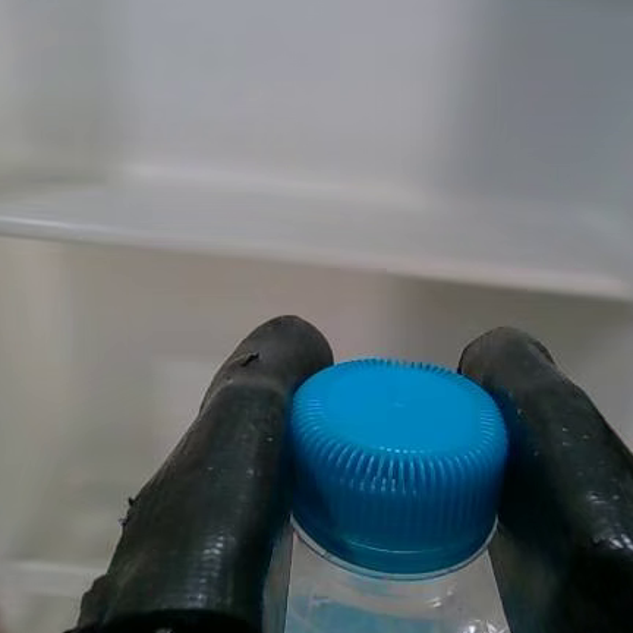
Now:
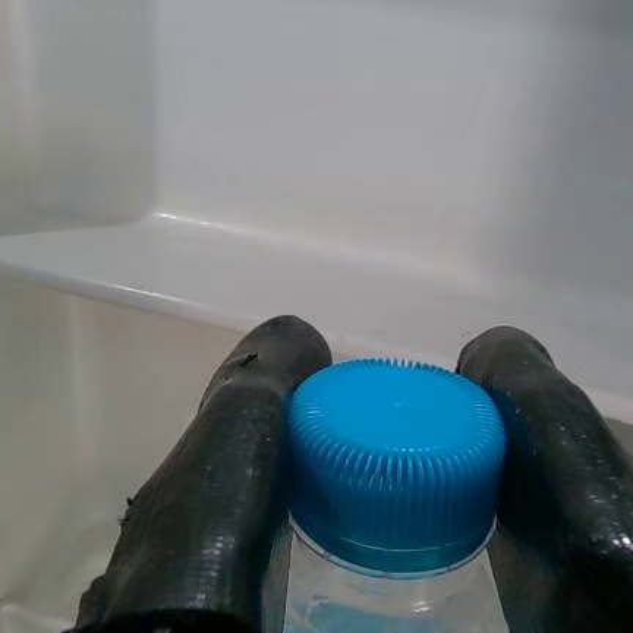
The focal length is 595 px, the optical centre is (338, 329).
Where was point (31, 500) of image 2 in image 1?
[23, 461]
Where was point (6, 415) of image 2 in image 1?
[5, 380]
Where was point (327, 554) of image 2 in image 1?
on the gripper
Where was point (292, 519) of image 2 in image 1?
on the gripper
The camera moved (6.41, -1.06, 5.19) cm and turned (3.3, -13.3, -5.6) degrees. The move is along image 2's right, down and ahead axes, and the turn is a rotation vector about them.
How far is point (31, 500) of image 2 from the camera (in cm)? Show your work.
Same point in image 1: (23, 461)
Lens distortion: small
With the camera's turn undone = (23, 461) rotated by (-3.3, 13.3, 5.6) degrees = (169, 461)
Shift in x = 169 − 31 = 138 px
Pixels from centre = 169 − 338 = -169 px
Depth = (focal length × move right − pixels from centre × move ahead) / shift = (595 × 6.41 − (-169) × 5.19) / 138 = (3813.95 − (-877.11)) / 138 = 4691.06 / 138 = 34.0 cm
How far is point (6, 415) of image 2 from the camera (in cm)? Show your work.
Same point in image 1: (5, 380)
Lens distortion: small
With the camera's turn undone = (5, 380) rotated by (-3.3, 13.3, 5.6) degrees = (162, 385)
Shift in x = 162 − 6 = 156 px
Pixels from centre = 162 − 338 = -176 px
Depth = (focal length × move right − pixels from centre × move ahead) / shift = (595 × 6.41 − (-176) × 5.19) / 156 = (3813.95 − (-913.44)) / 156 = 4727.39 / 156 = 30.3 cm
